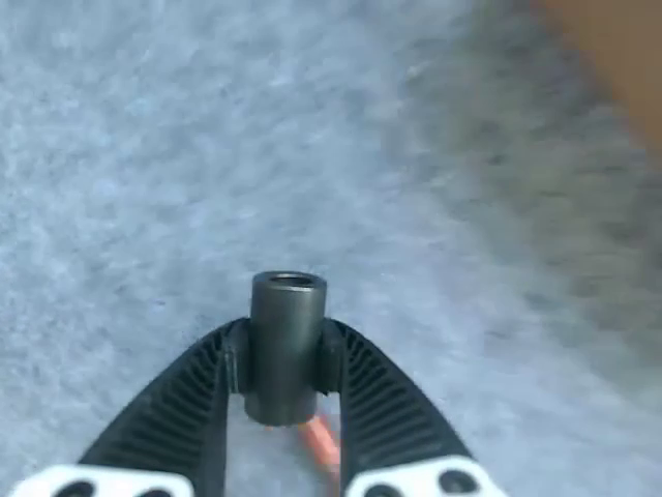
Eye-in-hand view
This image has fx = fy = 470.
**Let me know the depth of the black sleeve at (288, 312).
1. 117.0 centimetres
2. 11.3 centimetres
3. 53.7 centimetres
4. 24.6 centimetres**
2

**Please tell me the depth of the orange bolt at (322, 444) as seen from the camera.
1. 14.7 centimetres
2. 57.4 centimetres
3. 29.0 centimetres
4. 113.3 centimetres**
1

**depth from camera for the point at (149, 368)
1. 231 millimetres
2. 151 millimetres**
2

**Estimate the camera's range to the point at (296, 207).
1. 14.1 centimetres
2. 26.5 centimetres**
1

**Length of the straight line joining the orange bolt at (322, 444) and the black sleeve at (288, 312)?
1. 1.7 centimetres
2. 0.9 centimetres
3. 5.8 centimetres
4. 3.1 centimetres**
3

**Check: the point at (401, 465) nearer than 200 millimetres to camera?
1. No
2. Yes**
2

